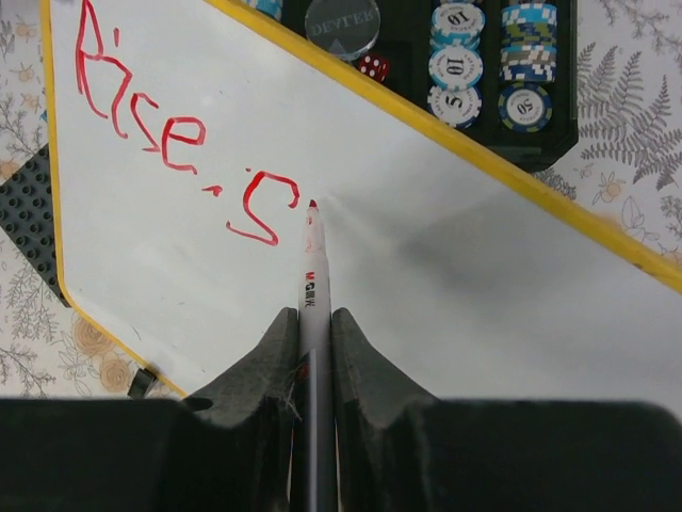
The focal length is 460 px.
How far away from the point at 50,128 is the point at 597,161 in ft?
1.310

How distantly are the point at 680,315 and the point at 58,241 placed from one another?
34.6 cm

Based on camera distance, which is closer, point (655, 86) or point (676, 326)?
point (676, 326)

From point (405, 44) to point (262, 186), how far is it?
0.701 feet

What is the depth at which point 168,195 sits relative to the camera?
0.237m

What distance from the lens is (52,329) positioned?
384 mm

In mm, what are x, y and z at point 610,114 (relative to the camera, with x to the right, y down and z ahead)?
(223, -117, 393)

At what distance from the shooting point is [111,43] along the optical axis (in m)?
0.206

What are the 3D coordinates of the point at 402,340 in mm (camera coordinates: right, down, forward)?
(29, 40, 220)

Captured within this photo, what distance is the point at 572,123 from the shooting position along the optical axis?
0.340 metres

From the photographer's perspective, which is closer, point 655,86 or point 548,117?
point 548,117

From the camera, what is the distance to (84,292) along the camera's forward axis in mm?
326

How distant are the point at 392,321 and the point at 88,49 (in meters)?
0.193

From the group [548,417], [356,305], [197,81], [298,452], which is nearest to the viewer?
[548,417]

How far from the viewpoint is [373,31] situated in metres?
0.348

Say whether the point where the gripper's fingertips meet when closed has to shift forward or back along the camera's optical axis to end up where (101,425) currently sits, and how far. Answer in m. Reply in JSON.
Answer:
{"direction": "back", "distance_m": 0.117}

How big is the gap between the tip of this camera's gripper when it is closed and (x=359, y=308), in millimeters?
73

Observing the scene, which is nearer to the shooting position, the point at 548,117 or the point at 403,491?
the point at 403,491

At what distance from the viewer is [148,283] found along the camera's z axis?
0.935 feet

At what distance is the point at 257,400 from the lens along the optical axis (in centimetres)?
7.5

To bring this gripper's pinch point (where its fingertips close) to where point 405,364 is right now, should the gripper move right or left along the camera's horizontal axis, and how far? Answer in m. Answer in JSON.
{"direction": "right", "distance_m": 0.039}

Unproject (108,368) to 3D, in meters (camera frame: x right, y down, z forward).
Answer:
(-0.197, 0.095, 0.378)

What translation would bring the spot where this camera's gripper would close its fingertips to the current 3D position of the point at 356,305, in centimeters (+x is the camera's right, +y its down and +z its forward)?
(1.5, 0.4, 7.0)

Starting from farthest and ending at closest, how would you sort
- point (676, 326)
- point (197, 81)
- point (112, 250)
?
point (112, 250) → point (197, 81) → point (676, 326)

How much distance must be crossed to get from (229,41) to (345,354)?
139 millimetres

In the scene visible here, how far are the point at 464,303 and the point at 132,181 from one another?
18.1cm

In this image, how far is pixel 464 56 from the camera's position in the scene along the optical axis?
0.350 meters
